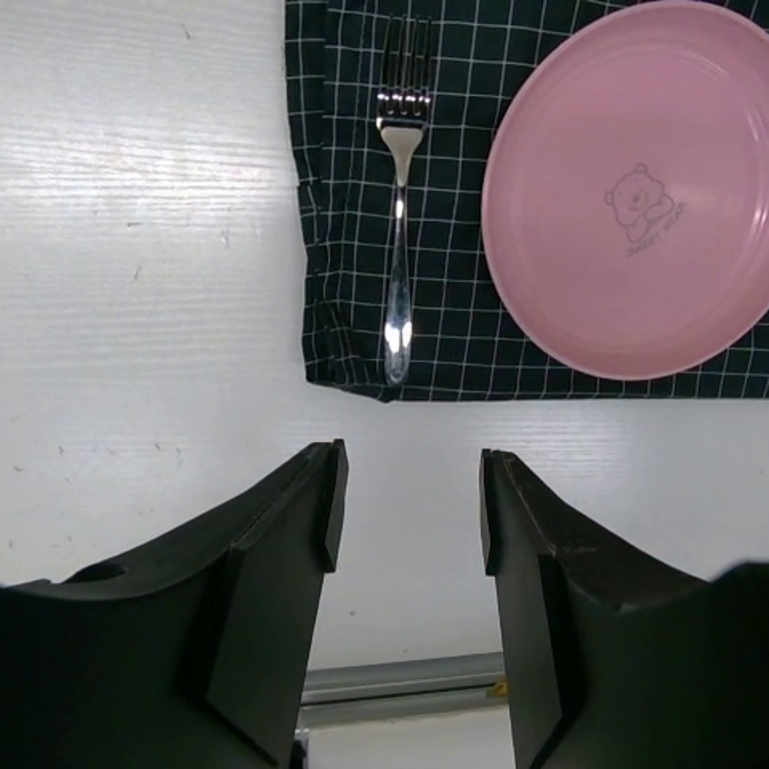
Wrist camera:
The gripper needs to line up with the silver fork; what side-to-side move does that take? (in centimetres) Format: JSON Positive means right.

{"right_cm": -1.1}

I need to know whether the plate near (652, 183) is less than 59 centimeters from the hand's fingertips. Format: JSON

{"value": true}

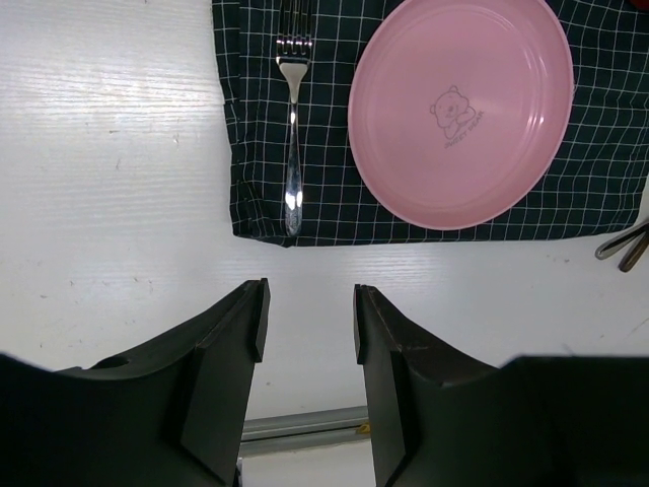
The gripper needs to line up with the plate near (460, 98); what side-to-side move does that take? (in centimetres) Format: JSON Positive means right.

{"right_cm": 12.2}

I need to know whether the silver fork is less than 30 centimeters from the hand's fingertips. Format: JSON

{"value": true}

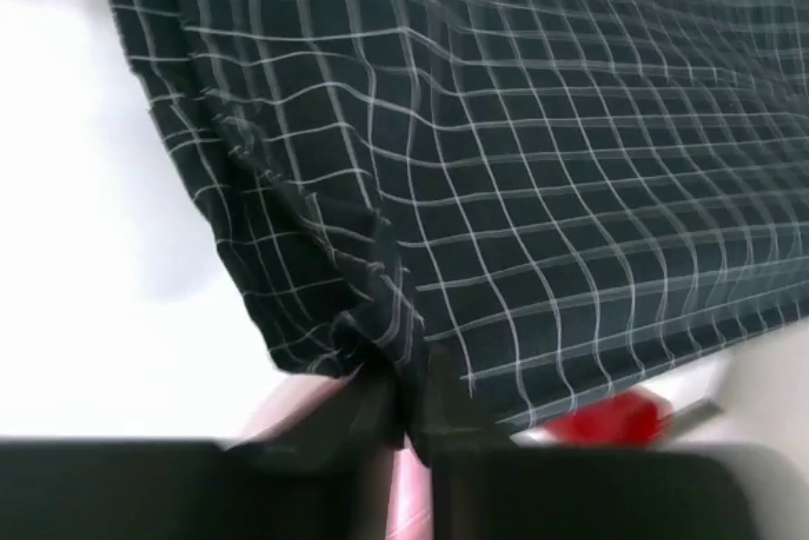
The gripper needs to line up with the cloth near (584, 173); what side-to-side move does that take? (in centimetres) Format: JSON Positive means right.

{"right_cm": 6.6}

